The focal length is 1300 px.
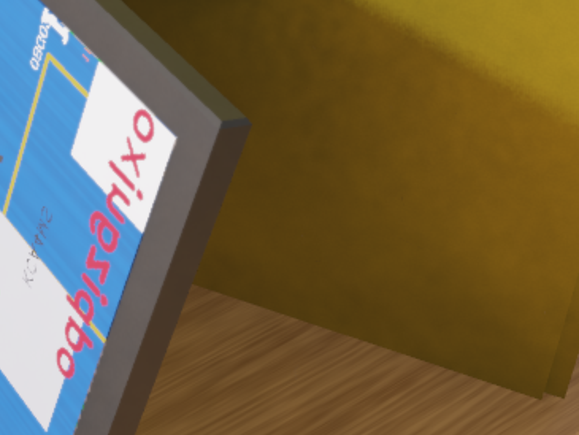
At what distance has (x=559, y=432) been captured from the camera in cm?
44.4

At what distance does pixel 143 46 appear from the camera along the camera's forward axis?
0.800ft

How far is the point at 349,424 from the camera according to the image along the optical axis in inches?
17.43

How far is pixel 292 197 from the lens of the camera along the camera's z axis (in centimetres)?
42.6

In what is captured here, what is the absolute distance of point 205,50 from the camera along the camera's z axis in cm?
39.4

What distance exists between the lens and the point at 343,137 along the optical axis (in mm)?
398
